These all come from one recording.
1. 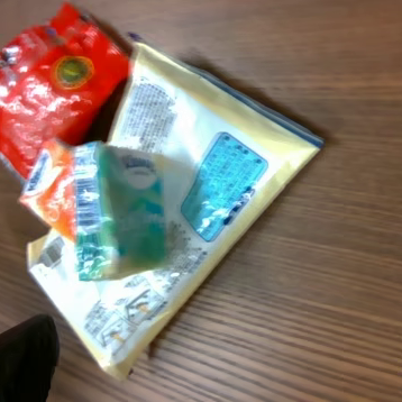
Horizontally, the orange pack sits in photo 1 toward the left.
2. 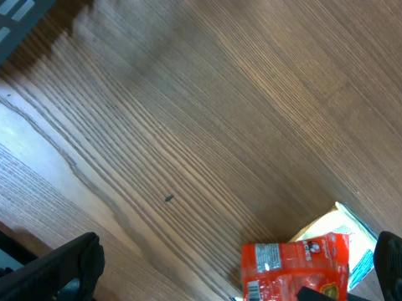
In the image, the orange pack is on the right.
